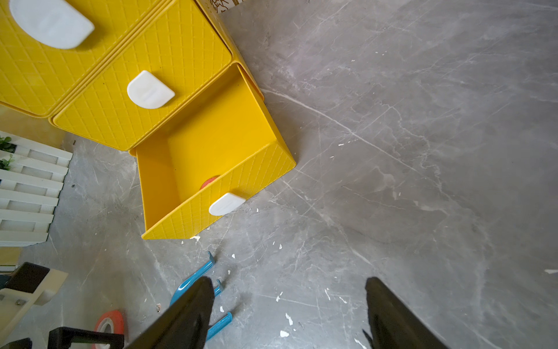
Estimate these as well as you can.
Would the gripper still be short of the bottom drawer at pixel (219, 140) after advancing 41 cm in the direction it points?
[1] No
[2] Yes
1
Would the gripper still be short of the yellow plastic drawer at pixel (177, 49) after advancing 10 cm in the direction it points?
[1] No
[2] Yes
2
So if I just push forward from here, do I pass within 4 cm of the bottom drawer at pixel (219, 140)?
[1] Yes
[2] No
2
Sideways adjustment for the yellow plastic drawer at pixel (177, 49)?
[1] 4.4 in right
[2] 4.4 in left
2
